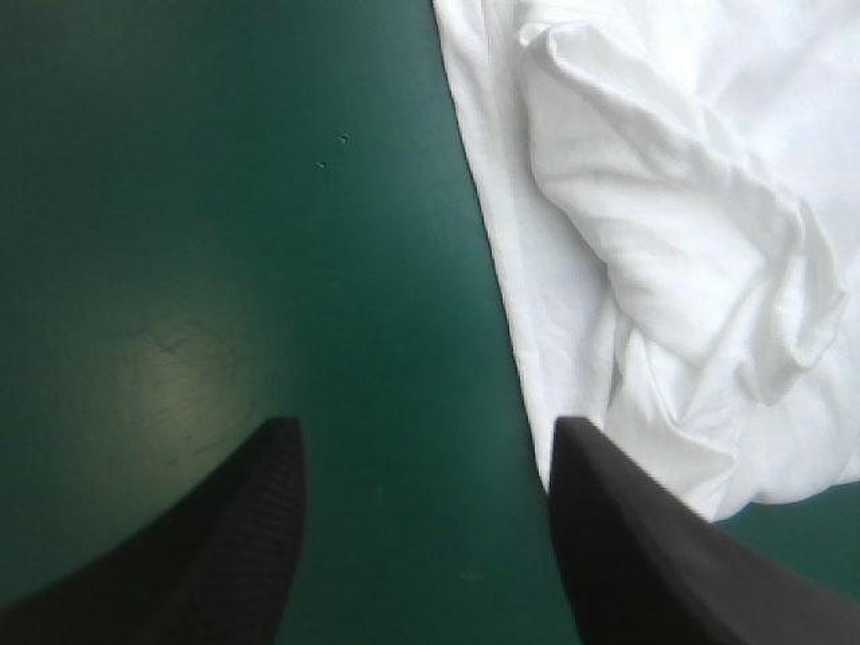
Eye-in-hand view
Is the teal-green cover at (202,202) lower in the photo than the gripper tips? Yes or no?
No
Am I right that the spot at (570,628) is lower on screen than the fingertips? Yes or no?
Yes
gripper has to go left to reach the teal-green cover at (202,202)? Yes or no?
Yes
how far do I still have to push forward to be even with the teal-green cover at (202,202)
~169 millimeters
